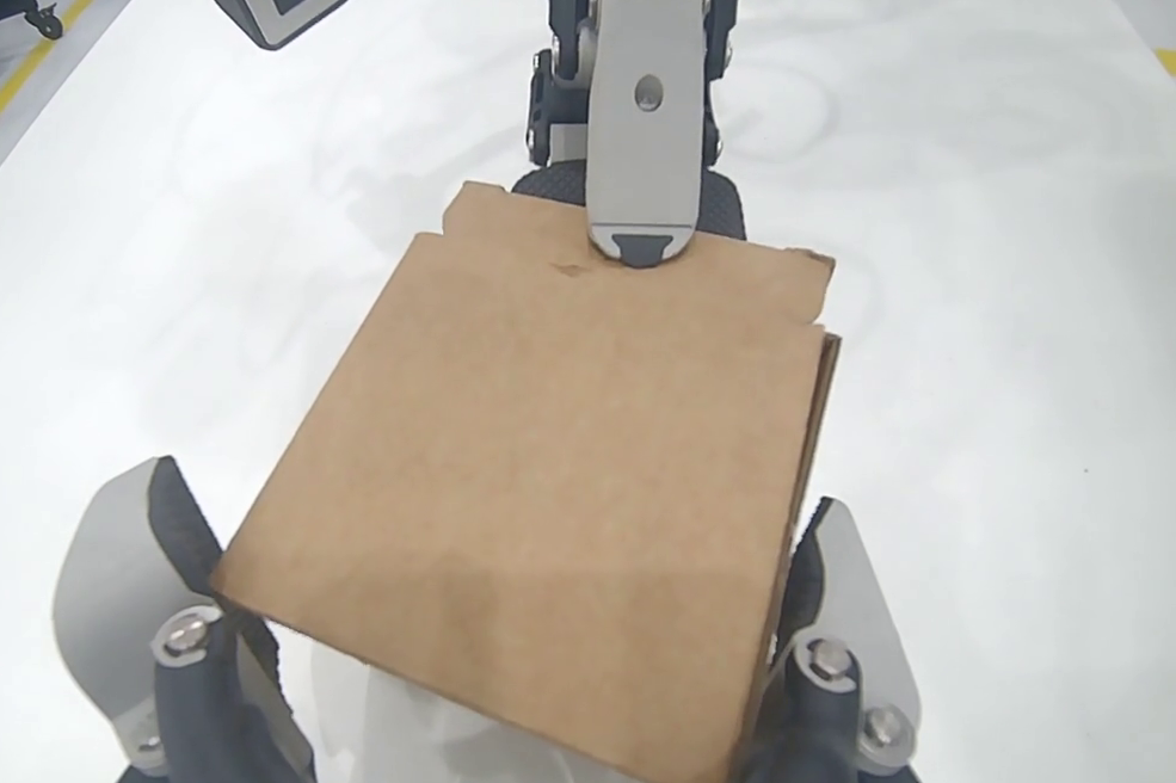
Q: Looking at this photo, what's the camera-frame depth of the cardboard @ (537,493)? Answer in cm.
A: Close to 9.4 centimeters.
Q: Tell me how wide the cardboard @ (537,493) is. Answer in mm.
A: Around 84 millimeters across.
